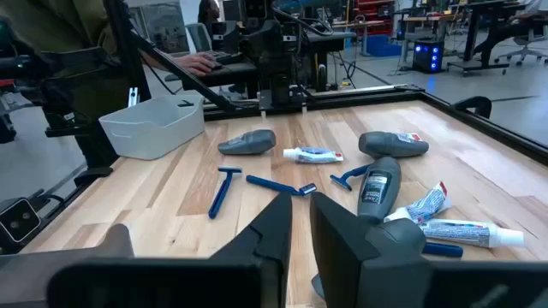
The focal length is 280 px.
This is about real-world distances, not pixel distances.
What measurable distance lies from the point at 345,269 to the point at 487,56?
5204 mm

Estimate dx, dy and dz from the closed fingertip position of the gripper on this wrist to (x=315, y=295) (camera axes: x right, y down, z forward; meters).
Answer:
(0.027, 0.111, 0.145)

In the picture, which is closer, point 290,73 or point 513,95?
point 290,73

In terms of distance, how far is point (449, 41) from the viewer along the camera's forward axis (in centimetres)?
470.8

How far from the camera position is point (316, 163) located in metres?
0.48

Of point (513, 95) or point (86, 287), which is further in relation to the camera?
point (513, 95)

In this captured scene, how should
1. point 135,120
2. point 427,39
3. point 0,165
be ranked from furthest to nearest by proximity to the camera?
point 427,39
point 0,165
point 135,120

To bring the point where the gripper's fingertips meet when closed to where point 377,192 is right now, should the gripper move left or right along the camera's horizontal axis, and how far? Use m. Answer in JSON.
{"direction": "right", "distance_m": 0.111}

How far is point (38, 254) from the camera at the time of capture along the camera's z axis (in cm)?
25.8

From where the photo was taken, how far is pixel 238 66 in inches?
45.46

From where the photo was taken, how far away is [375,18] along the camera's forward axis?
4.88 meters

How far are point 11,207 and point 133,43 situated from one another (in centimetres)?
46.3

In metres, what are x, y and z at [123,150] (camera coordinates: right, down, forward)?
(-0.309, -0.011, 0.566)

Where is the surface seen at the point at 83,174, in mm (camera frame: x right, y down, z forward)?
(-355, 35, 512)

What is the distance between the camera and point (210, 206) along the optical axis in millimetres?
397

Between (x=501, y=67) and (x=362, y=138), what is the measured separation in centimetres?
511.0

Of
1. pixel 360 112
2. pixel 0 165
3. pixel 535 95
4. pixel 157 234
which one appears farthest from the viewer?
pixel 535 95

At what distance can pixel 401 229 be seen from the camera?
0.26 m

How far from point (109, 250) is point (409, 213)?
309mm

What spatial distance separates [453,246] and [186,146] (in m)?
0.51

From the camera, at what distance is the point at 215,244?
12.86 inches

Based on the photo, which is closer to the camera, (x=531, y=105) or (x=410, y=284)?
(x=410, y=284)

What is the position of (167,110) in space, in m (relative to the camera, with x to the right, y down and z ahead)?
(-0.271, -0.113, 0.699)

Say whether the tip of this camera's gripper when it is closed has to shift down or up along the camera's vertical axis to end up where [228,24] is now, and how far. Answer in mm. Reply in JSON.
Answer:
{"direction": "up", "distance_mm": 273}

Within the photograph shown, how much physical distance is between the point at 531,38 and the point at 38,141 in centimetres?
664.8

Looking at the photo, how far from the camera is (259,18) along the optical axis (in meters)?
0.55

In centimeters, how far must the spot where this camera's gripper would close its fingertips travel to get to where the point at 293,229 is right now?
23.8
